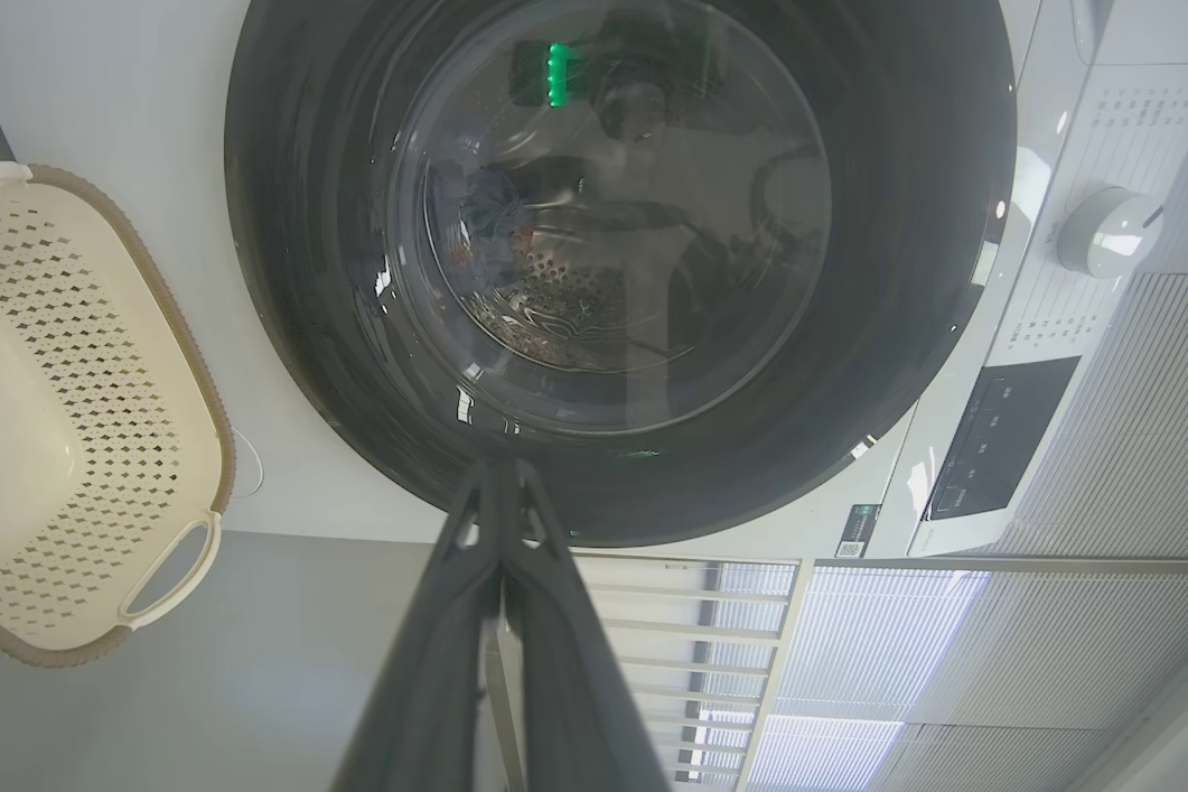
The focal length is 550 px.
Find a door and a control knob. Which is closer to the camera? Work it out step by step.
Door: pixel (305, 210), depth ≈ 36.2 cm
Control knob: pixel (1105, 231), depth ≈ 31.2 cm
Comparison: 31.2 < 36.2
Closer: control knob
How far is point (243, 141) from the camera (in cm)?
34.4
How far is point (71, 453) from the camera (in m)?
0.469
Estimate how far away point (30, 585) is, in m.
0.387
